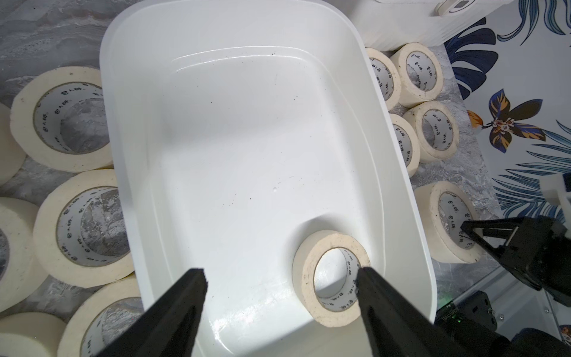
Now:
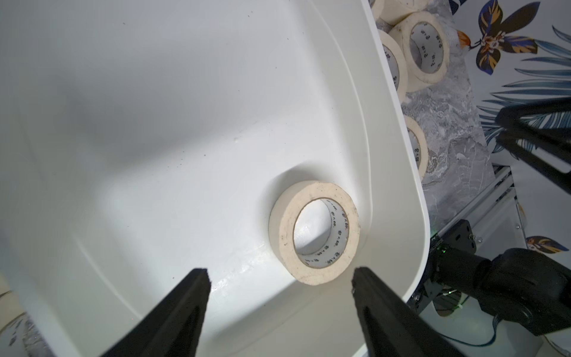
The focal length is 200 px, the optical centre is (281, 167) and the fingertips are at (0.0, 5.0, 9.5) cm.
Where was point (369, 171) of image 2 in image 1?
[383, 229]
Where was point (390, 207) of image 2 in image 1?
[401, 264]
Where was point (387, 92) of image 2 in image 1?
[396, 159]
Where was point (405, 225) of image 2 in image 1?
[415, 284]
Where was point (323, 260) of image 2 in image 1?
[338, 305]
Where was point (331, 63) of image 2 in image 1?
[354, 136]
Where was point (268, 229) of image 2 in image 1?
[292, 268]
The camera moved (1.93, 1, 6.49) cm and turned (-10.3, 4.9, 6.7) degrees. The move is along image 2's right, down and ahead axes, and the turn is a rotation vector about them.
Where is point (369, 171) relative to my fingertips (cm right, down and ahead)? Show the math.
Same point in image 1: (383, 229)
Lens distortion: small
With the camera's turn undone = (383, 229) rotated by (10.3, -4.9, -6.7) degrees = (363, 179)
Shift in y = 179 − 171 = 8 px, too small to triangulate
Depth by eye ≈ 27.8 cm
Right of the camera = (x − centre x) × depth / focal length = (369 − 281) × 27.8 / 200 = 12.2 cm
Down from the camera = (y − centre y) × depth / focal length = (171 − 167) × 27.8 / 200 = 0.6 cm
From the fingertips = (right, down, depth) − fingertips = (12.2, 0.6, 27.8) − (0.0, 5.0, 9.5) = (12.2, -4.4, 18.3) cm
Would closing now pinch that exact spot? no
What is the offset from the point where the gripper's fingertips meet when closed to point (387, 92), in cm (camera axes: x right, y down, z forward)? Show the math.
Same point in image 1: (396, 159)
Lens distortion: small, but non-square pixels can throw off triangulation
Depth by eye ≈ 22.1 cm
Right of the camera ≈ 11.8 cm
Down from the camera ≈ -7.8 cm
From the fingertips = (right, down, depth) − fingertips = (11.8, -7.8, 22.1) − (0.0, 5.0, 9.5) = (11.8, -12.8, 12.6) cm
Would closing now pinch that exact spot? no
